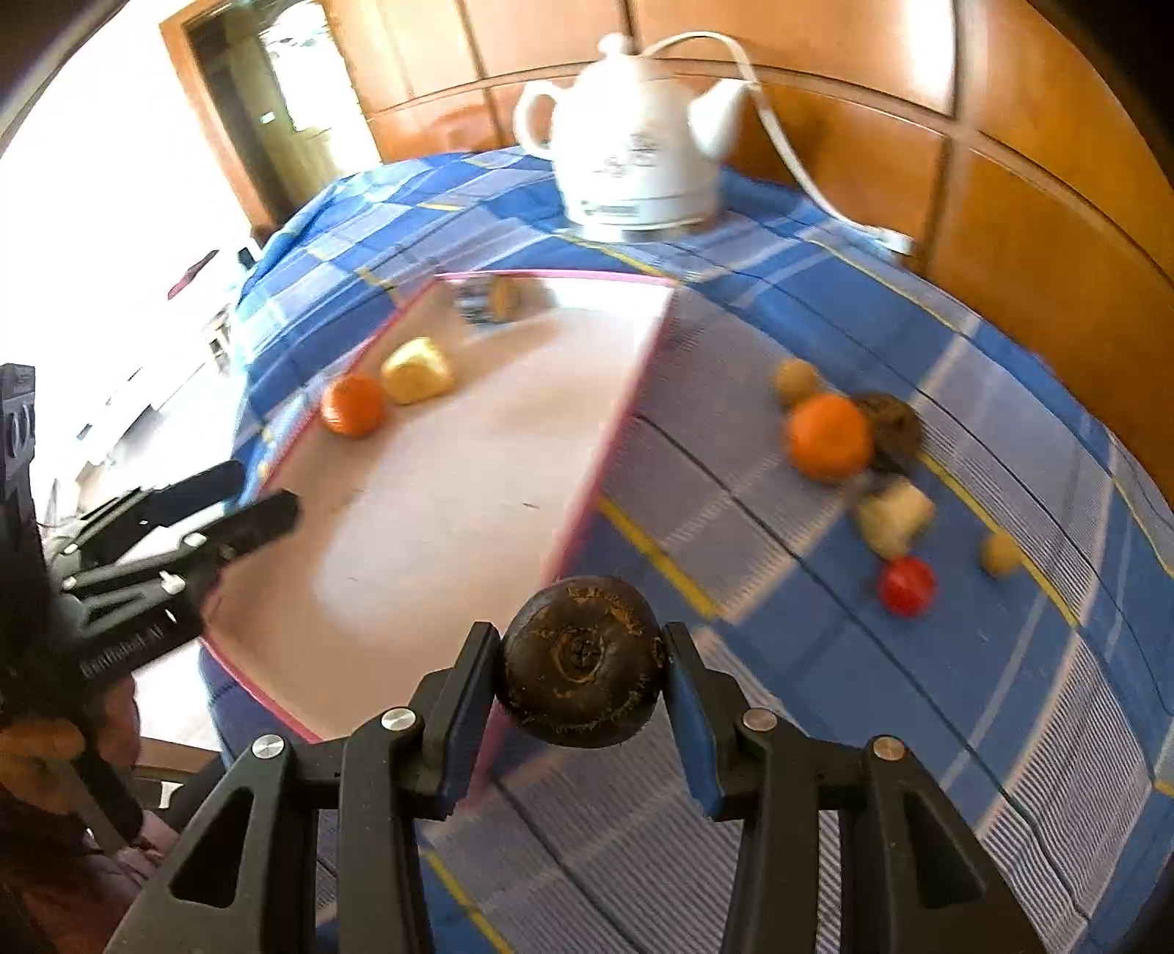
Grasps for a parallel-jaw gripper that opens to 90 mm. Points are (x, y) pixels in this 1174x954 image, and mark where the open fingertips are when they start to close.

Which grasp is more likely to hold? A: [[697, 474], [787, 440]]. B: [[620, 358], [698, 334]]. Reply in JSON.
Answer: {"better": "B", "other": "misses"}

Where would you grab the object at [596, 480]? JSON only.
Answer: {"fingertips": [[621, 365], [692, 343]]}

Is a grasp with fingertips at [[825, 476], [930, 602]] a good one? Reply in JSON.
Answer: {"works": false, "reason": "blocked"}

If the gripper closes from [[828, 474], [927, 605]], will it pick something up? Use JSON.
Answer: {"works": false, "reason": "blocked"}

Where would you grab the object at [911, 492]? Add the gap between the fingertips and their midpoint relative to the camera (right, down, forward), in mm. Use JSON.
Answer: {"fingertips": [[862, 553], [931, 538]], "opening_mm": 43, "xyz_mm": [147, 15, 168]}

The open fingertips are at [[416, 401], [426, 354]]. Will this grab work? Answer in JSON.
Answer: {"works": true}

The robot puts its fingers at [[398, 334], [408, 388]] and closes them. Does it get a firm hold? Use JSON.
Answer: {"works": false, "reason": "slips"}

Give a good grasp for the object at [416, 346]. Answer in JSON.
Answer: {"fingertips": [[379, 376], [473, 377]]}

